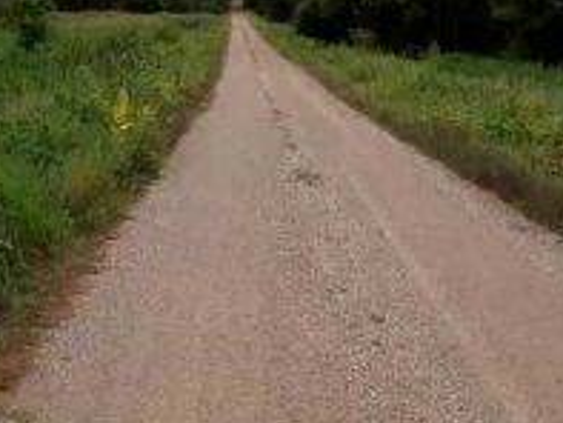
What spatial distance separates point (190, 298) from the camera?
9718mm

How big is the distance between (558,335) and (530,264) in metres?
2.62

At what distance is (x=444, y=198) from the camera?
1558 centimetres

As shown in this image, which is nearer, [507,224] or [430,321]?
[430,321]

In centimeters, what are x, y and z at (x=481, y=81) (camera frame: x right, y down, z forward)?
(553, -361, 3274)

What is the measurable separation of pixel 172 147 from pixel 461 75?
18.7 m

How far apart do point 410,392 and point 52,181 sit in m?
6.26

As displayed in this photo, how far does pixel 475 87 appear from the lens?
30.0 m

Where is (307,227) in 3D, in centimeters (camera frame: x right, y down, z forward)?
(28, 16, 1306)

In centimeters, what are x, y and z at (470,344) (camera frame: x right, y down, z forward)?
(135, 94, 865)

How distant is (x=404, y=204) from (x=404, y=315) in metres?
5.61

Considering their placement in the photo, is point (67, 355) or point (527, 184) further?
point (527, 184)

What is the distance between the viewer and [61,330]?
28.5ft

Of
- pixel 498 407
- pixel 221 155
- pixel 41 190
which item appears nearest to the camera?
pixel 498 407

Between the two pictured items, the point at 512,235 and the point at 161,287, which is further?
the point at 512,235

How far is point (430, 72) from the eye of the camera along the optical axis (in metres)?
37.8

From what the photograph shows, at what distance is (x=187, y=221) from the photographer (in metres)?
13.2

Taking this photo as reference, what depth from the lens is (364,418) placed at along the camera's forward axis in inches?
276

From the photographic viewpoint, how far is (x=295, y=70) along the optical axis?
168 feet

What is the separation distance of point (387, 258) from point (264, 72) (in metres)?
35.8

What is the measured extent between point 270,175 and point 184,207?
3.10 meters

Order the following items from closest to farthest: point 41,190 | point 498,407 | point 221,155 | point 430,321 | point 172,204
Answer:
point 498,407 < point 430,321 < point 41,190 < point 172,204 < point 221,155

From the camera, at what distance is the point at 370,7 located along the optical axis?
2735 inches
